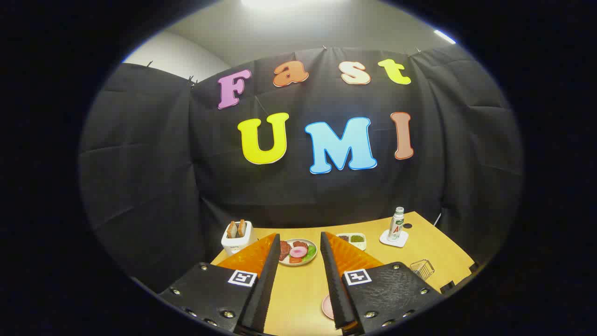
Q1. What's the z-distance of the food plate at (297, 252) from the camera?
A1. approximately 560 mm

Q2. What depth does the camera see the spot at (308, 216) at?
A2. approximately 861 mm

Q3. Give me the depth of the spot at (207, 169).
A3. approximately 844 mm

Q4. How far does the camera sit from the spot at (255, 278)?
A4. approximately 63 mm

